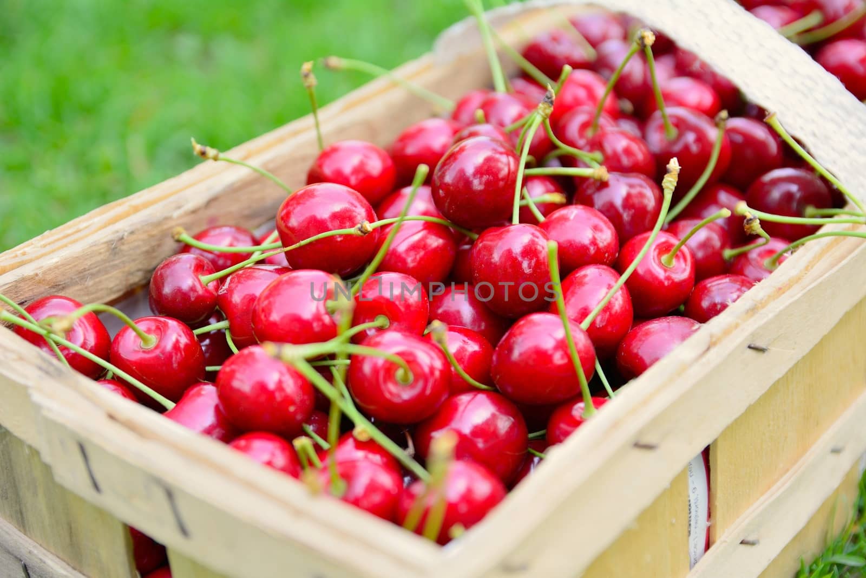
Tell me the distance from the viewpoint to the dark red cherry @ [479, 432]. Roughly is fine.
288 millimetres
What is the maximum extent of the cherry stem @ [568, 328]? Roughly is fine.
40 millimetres
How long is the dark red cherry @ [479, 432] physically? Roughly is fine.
24 millimetres
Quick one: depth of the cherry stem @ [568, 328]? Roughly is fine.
278 millimetres
